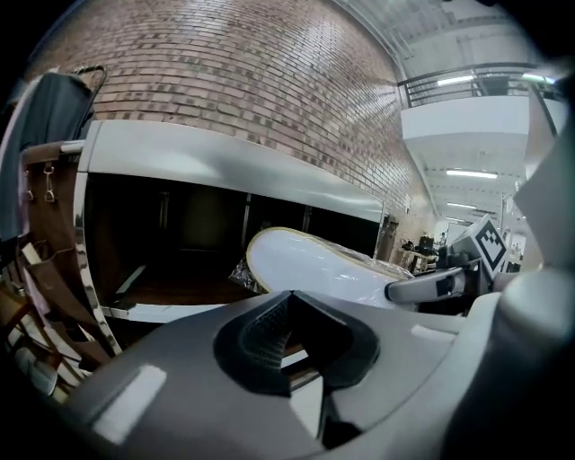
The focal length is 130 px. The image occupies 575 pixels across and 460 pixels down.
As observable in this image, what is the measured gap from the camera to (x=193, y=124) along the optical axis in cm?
48.3

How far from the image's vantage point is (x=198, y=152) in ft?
0.503

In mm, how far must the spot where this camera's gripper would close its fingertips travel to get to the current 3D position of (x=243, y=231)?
561

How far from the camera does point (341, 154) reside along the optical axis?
39.20 inches

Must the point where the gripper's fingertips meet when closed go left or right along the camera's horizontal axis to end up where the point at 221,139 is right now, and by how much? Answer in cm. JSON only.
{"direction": "left", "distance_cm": 10.7}

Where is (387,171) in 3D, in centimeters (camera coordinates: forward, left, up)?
(147.9, -130.4, 74.8)

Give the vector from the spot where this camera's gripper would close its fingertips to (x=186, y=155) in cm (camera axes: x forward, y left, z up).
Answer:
(3.6, 14.8, 15.2)

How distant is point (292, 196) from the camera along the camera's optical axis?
240 mm

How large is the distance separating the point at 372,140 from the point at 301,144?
1032 millimetres

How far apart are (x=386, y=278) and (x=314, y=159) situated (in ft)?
2.940

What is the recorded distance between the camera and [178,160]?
0.142 meters

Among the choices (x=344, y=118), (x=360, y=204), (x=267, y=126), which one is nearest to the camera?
(x=360, y=204)

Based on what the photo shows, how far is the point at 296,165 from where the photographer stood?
9.20 inches

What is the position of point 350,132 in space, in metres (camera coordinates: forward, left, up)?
(1.014, -0.561, 0.863)

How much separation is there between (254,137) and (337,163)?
663mm

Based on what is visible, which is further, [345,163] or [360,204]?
[345,163]

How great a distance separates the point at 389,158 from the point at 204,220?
7.138 ft

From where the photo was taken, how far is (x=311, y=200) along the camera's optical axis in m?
0.263

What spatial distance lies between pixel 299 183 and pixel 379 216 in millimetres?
361

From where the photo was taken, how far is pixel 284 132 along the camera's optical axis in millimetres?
726

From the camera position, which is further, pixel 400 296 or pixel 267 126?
pixel 267 126

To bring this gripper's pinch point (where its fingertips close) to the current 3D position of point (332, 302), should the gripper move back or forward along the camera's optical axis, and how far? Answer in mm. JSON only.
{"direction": "back", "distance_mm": 30}

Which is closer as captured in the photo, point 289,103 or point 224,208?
point 224,208

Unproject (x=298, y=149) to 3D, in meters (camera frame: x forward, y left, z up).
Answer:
(0.794, -0.063, 0.501)

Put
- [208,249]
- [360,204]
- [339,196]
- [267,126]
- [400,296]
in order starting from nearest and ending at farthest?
1. [400,296]
2. [339,196]
3. [360,204]
4. [208,249]
5. [267,126]

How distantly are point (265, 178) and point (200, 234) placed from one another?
48.1 centimetres

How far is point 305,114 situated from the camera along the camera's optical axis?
2.517 ft
